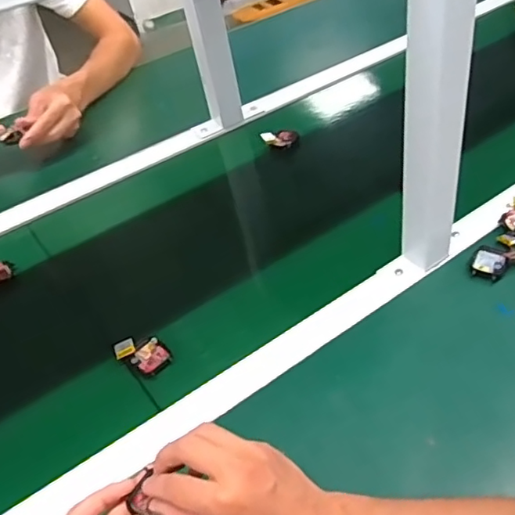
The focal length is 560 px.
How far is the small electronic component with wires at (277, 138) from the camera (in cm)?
85.2
